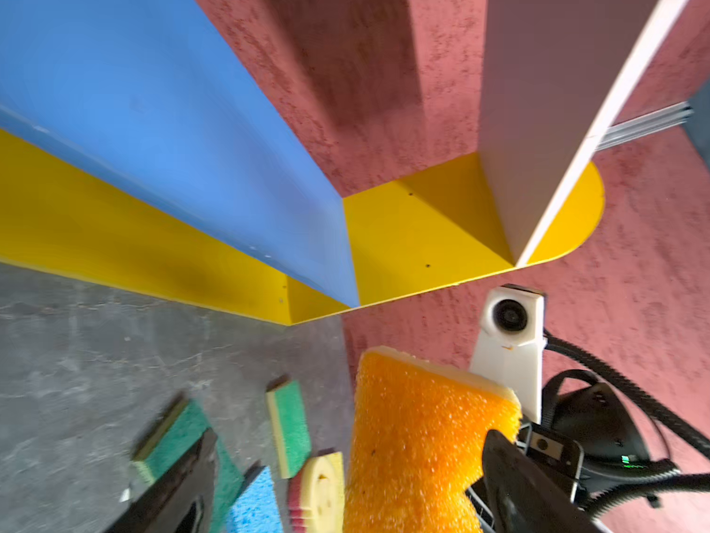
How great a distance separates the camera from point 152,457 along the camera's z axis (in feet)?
0.89

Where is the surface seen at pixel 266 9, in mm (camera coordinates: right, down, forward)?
(-117, -315, 416)

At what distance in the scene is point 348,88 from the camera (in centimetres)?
54.7

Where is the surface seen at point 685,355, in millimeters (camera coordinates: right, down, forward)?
(699, 177, 679)

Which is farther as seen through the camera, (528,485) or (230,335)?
(230,335)

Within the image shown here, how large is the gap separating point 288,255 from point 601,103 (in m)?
0.27

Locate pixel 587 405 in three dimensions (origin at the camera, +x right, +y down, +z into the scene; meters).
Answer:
(0.178, 0.100, 0.244)

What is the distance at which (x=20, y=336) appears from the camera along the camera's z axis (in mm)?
220

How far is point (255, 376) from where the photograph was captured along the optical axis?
18.08 inches

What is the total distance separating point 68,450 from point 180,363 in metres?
0.12

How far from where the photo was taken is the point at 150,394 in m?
0.30

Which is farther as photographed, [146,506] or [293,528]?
[293,528]

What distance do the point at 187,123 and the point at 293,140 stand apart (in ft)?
0.70

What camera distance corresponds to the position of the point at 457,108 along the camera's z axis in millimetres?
636

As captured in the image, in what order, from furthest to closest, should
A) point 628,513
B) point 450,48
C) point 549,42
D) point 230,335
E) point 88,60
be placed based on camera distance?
point 628,513 → point 450,48 → point 230,335 → point 549,42 → point 88,60

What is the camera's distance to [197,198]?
217mm

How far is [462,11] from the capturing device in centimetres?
46.2

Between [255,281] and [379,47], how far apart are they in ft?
1.27

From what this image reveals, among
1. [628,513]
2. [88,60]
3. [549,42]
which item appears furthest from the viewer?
[628,513]

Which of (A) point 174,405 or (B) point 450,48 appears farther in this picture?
(B) point 450,48

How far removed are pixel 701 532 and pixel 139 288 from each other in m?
1.02

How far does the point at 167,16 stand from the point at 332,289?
0.30m

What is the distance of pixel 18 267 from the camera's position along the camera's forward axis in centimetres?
22.8
